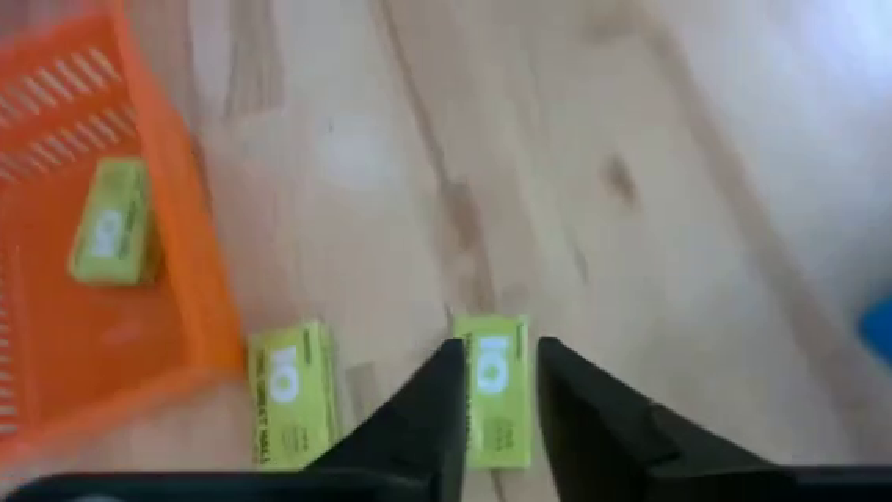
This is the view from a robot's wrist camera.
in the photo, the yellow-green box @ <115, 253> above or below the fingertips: Above.
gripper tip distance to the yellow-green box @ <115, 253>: 18.1 cm.
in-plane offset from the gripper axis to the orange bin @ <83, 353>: 16.8 cm to the left, then 4.5 cm down.
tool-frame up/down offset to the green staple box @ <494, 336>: 2.8 cm down.
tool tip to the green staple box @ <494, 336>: 7.7 cm.
